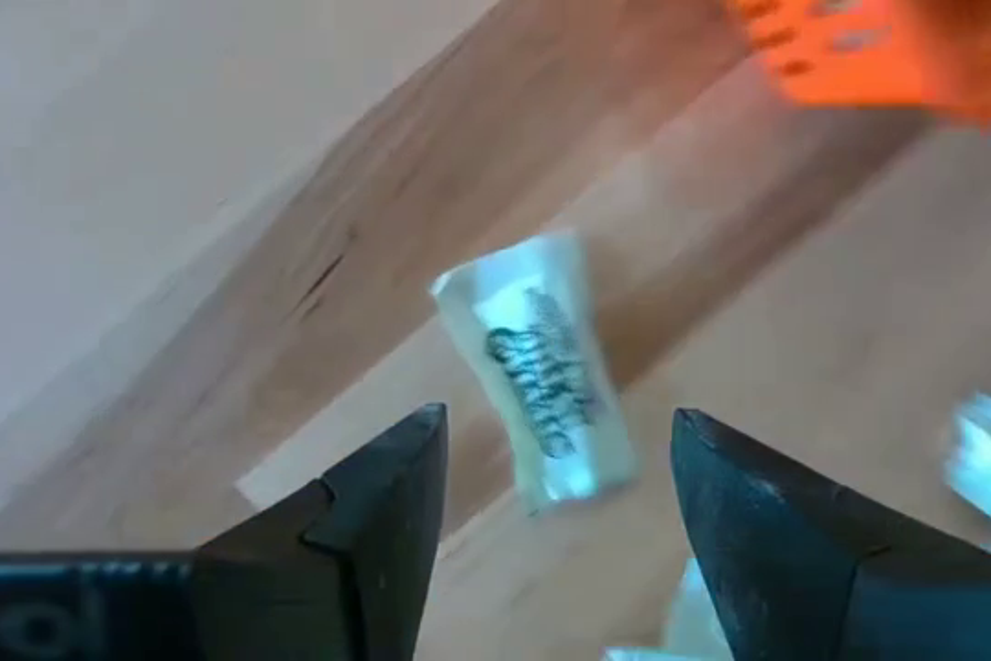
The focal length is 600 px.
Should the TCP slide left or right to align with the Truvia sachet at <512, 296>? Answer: left
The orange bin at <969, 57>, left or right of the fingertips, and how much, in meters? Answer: right: 0.057 m
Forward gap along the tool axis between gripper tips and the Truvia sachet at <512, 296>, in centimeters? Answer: 3.5 cm
